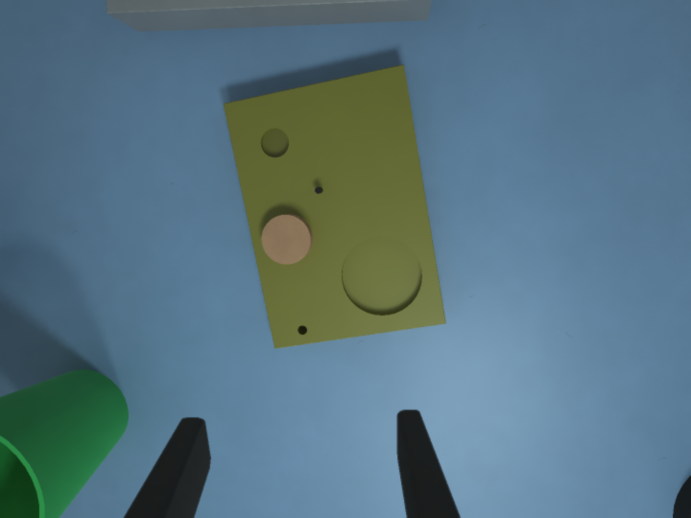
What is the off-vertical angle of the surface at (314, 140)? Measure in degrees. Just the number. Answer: 90
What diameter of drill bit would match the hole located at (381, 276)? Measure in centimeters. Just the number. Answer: 5.1
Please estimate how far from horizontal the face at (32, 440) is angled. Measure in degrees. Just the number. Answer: 83
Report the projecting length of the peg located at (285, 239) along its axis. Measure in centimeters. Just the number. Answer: 0.9
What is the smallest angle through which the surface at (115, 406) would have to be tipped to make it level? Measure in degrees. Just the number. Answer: 83
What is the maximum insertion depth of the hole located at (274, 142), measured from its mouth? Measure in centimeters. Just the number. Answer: 0.4
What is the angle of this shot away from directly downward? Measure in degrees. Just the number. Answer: 11
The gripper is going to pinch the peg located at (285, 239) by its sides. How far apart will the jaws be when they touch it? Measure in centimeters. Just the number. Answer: 3.1
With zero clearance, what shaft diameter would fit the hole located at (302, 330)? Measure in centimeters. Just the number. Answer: 0.6
